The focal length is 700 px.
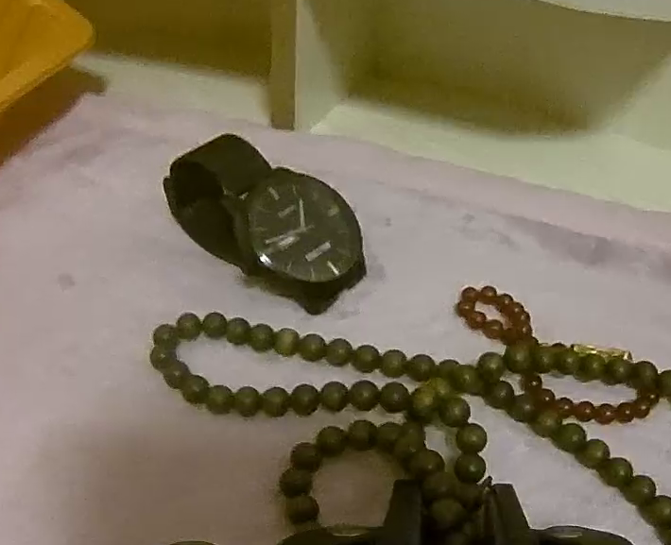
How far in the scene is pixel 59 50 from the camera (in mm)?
303

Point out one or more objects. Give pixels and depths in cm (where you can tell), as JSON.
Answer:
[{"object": "small reddish bead bracelet", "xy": [501, 315]}, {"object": "long dark green bead necklace", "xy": [360, 384]}, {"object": "black watch", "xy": [283, 225], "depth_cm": 22.5}]

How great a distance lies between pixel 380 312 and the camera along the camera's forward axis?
0.731 ft

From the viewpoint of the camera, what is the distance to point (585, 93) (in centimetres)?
32.8

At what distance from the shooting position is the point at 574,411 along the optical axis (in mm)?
187

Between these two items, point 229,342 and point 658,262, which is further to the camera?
point 658,262

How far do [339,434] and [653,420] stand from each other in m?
0.090

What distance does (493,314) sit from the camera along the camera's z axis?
0.222 m

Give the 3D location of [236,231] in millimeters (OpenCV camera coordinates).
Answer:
(-31, -13, 225)

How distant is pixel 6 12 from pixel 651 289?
32.3 cm

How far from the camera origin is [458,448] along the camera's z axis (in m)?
0.178

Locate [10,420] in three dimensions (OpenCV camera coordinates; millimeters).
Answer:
(-94, 40, 185)

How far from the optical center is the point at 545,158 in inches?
12.36

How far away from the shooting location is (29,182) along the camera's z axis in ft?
0.932

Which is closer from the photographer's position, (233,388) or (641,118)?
(233,388)

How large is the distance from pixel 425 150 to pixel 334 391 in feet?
0.510

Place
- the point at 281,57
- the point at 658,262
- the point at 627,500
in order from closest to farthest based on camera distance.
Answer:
the point at 627,500 → the point at 658,262 → the point at 281,57

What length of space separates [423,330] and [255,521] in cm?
8.3
